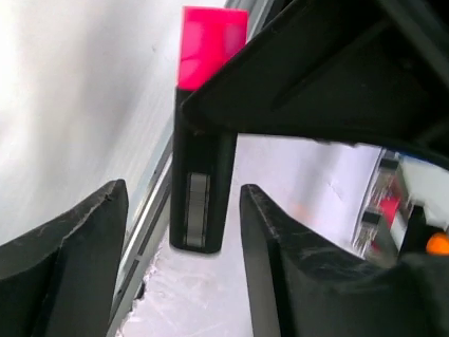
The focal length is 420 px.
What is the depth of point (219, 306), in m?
0.39
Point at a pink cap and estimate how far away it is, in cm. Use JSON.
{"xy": [211, 44], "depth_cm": 15.4}
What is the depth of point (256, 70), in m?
0.15
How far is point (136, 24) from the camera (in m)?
0.25
